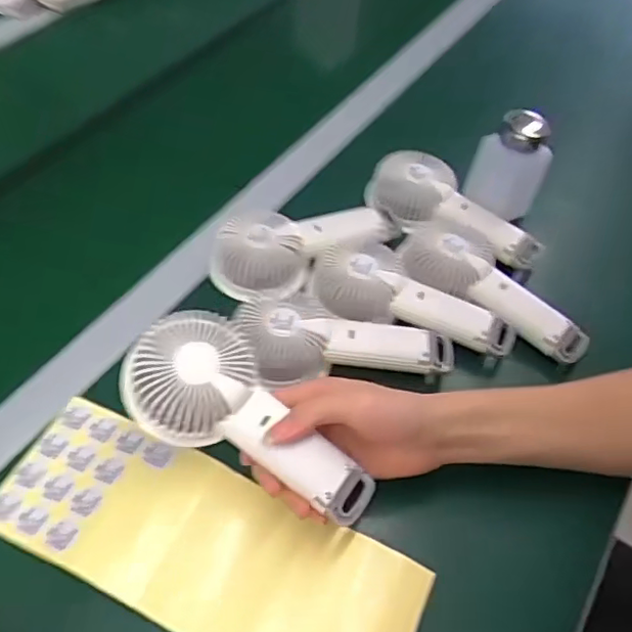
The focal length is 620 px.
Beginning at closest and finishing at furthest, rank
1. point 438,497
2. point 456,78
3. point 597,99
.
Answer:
point 438,497, point 456,78, point 597,99

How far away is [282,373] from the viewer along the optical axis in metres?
0.498

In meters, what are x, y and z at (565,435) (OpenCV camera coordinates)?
(0.176, 0.084, 0.439)

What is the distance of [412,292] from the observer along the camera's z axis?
1.763 feet

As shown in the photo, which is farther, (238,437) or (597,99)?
(597,99)

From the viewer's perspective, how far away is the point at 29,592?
398mm

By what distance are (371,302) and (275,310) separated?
0.086m

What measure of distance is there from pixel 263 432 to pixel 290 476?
0.108 ft

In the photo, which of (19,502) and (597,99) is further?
(597,99)

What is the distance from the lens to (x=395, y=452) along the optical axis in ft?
1.377

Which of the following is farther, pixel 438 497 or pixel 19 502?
pixel 438 497

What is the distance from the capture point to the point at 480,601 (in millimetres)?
450

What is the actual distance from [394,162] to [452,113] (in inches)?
16.52

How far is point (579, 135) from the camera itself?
4.400 ft

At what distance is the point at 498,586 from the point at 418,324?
0.695 ft

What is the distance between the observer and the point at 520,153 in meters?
0.594

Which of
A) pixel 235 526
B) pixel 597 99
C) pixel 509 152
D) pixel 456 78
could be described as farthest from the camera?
pixel 597 99

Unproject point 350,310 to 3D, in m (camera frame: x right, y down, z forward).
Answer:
(0.030, -0.005, 0.540)

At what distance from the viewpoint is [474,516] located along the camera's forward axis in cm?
48.9

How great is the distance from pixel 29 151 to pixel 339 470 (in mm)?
693

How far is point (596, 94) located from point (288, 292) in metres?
1.064

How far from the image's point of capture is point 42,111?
0.852m

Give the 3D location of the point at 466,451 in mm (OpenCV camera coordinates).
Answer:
(105, 94, 432)
